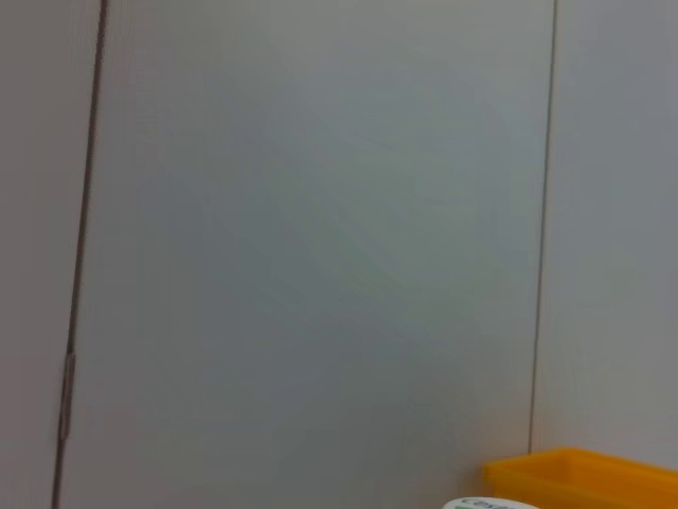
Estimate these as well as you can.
- point (284, 442) camera range: 42.1 centimetres
- point (162, 315) distance from lens: 36.9 centimetres
- nearest pick (point (362, 244), point (641, 427)): point (362, 244)
